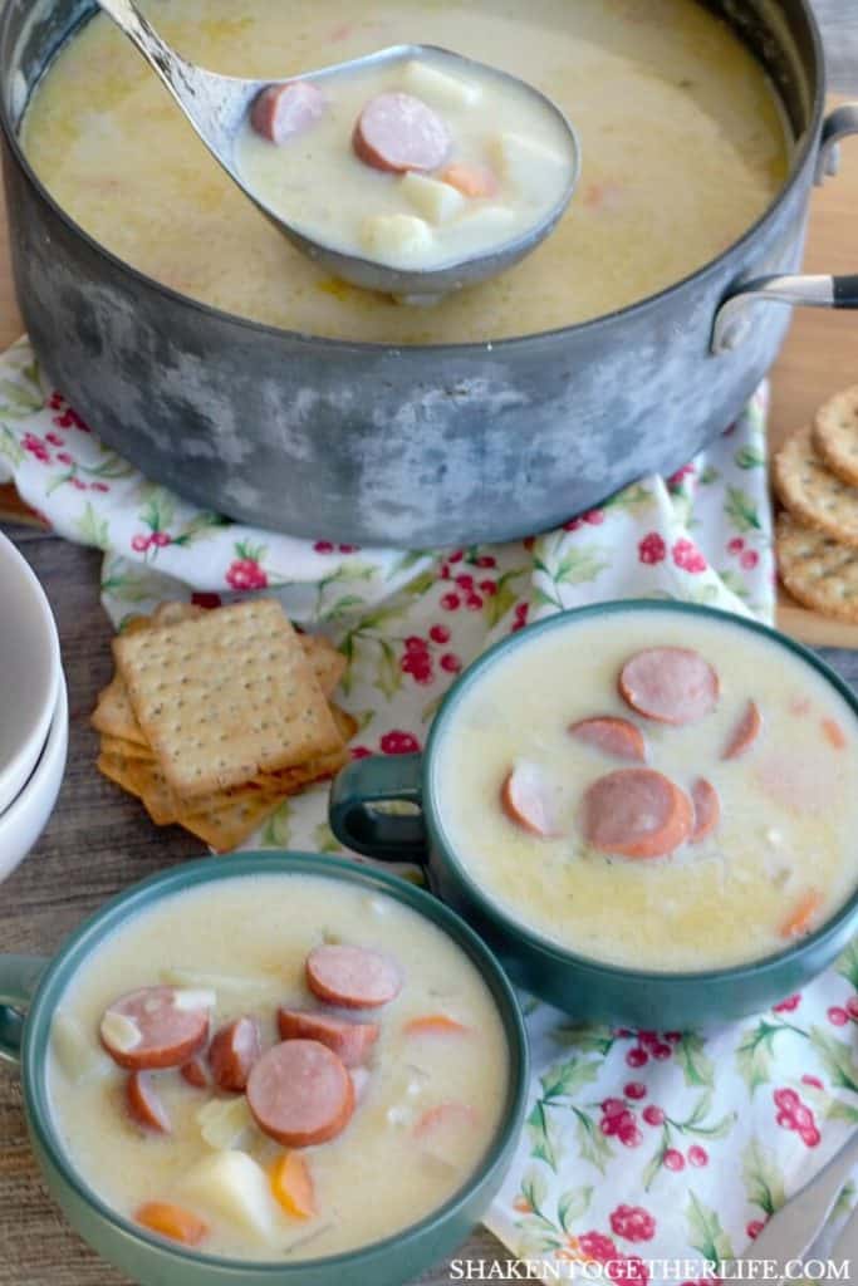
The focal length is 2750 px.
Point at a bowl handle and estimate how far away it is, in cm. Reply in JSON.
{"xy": [374, 820], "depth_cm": 76.2}
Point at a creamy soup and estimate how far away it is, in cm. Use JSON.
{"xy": [268, 987], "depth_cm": 69.2}
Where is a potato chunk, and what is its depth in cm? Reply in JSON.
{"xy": [233, 1191], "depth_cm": 64.5}
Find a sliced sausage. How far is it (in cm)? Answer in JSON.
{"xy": [300, 1093], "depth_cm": 66.1}
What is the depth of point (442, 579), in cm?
88.0
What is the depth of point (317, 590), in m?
0.880
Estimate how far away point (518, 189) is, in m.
0.867
